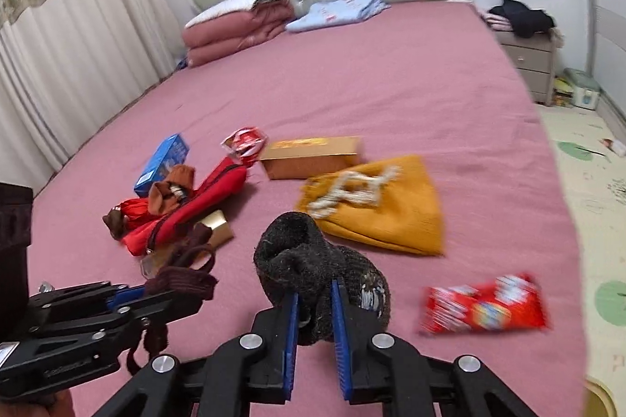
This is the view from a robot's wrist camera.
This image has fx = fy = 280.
Operator: Does the crumpled red-white wrapper at <246, 141> or the red snack wrapper at <483, 305> sit farther from the camera?
Robot: The farther one is the crumpled red-white wrapper.
Operator: Does the blue box at <162, 157> or the gold box at <312, 157> sit farther from the camera?
Robot: The farther one is the blue box.
Operator: Does the black balled sock at <309, 266> or the mustard drawstring bag at <379, 206> sit farther from the camera?
Robot: The farther one is the mustard drawstring bag.
Operator: Camera distance of the red pencil case at <194, 206>?
Robot: Its depth is about 30.0 cm.
Operator: Measure longest side of the mustard drawstring bag at <379, 206>.
Robot: I'd put the mustard drawstring bag at <379, 206> at 13.6 cm.
Operator: The red pencil case at <194, 206> to the red snack wrapper at <483, 305>, how far?
Robot: Around 29.5 cm.
